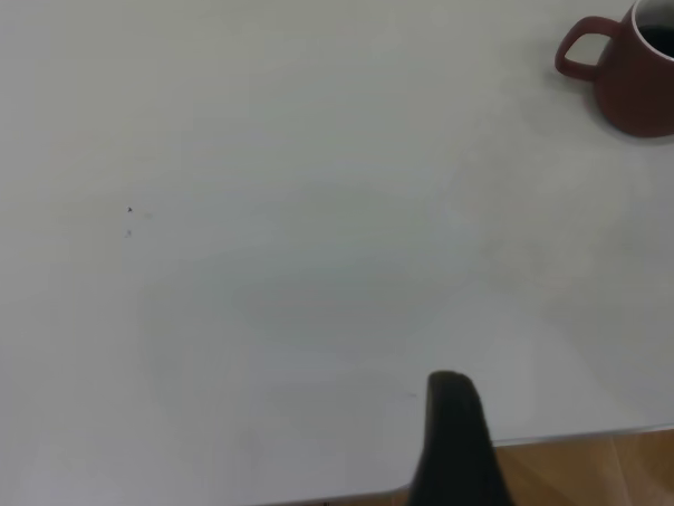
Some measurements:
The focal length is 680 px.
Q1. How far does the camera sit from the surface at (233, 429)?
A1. 46.8 cm from the camera.

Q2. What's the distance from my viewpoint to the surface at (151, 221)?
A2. Estimated at 54.4 cm.

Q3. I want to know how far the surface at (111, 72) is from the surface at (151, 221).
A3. Around 16.2 cm, point to point.

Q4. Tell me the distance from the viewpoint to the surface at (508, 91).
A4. Somewhere near 59.1 cm.

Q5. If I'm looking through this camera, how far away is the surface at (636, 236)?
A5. The camera is 52.3 cm from the surface at (636, 236).

